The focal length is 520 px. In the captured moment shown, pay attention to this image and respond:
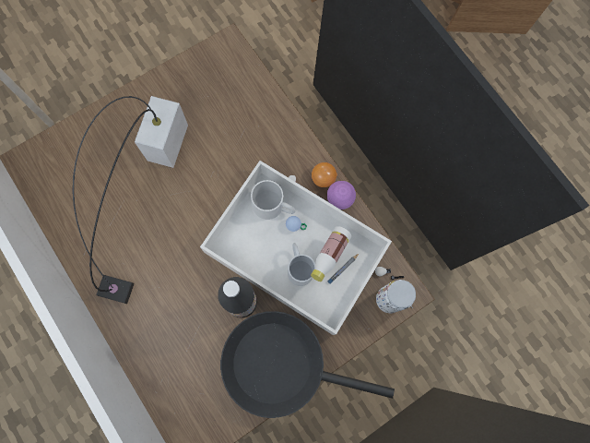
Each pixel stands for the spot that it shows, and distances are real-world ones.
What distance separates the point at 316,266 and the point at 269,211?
0.18 metres

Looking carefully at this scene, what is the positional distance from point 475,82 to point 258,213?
60.7 cm

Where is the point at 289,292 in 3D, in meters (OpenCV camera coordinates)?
(-0.013, 0.175, 1.302)

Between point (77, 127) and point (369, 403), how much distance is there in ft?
4.46

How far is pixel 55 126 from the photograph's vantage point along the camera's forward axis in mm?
1388

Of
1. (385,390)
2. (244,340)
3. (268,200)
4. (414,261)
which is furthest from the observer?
(414,261)

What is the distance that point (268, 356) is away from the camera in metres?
1.26

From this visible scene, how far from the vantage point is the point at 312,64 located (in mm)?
2247

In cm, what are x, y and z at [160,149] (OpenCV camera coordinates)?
(-32.0, -17.1, 125.2)

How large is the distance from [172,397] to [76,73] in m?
1.55

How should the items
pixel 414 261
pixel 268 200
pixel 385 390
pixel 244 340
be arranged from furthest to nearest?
1. pixel 414 261
2. pixel 268 200
3. pixel 244 340
4. pixel 385 390

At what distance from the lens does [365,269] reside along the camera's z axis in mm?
1321

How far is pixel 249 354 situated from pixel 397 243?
98.9 cm

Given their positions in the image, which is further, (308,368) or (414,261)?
(414,261)

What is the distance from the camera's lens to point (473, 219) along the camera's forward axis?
1.64 metres

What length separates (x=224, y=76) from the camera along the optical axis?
1439 millimetres

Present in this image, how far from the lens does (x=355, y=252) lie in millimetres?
1331

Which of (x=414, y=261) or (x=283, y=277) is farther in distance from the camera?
(x=414, y=261)

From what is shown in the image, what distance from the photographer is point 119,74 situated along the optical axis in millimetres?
2207

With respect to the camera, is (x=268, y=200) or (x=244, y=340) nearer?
(x=244, y=340)

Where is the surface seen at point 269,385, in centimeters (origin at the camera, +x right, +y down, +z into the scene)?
(-6.0, 38.9, 124.7)

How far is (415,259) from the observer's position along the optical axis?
2.06 metres

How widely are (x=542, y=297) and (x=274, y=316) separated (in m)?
1.28
